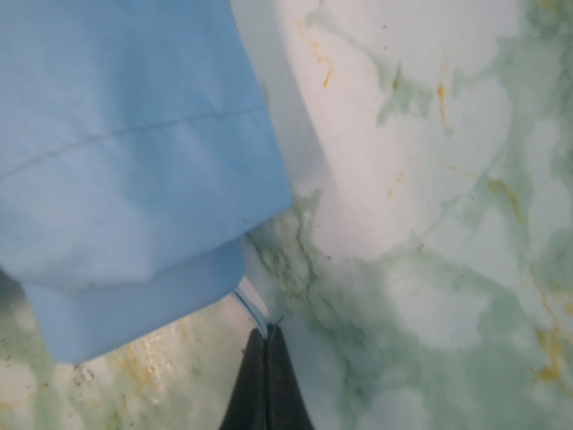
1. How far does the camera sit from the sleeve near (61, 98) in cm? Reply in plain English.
From the viewpoint of this photo, the sleeve near (61, 98) is 5.2 centimeters away.
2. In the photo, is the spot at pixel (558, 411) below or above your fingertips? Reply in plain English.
The spot at pixel (558, 411) appears below the fingertips in the photo.
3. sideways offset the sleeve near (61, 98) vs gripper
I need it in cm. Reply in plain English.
The side offset from the fingertips to the sleeve near (61, 98) works out to 3.8 centimeters to the left.
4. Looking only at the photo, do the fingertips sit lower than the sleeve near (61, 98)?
Yes.
